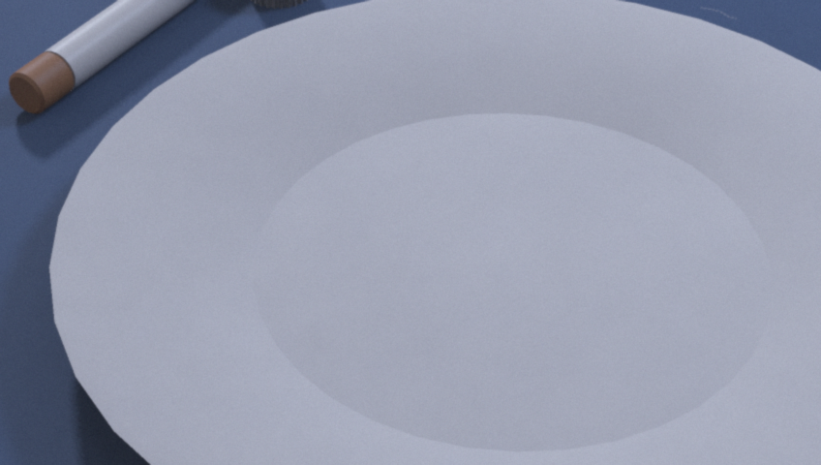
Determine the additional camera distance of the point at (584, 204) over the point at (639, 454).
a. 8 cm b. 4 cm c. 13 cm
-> a.
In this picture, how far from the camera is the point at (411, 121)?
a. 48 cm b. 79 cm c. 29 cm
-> a.
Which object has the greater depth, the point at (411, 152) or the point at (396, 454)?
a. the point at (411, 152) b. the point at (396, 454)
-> a.
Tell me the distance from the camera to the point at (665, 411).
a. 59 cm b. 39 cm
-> b.
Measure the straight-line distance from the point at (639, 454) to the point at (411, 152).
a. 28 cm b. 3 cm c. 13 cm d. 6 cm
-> c.
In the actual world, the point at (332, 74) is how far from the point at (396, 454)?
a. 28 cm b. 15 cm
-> b.
